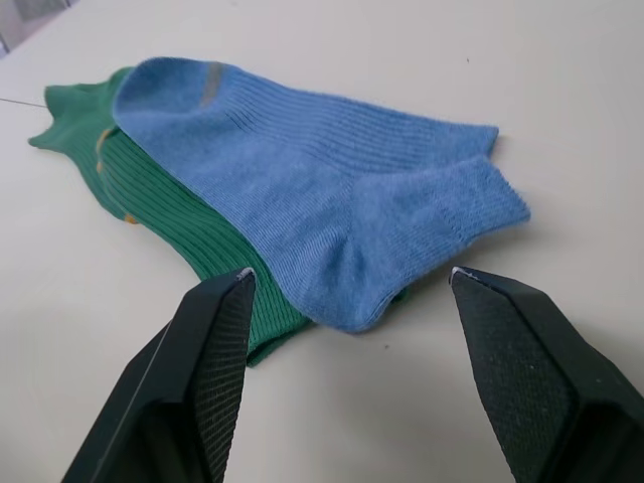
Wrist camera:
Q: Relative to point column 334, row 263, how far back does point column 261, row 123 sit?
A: 8.3 cm
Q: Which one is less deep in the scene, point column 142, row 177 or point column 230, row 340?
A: Point column 230, row 340
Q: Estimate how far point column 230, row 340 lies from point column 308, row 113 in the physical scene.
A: 16.5 cm
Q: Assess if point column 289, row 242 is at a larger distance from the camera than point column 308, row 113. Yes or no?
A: No
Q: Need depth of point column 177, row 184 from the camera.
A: 20.6 cm
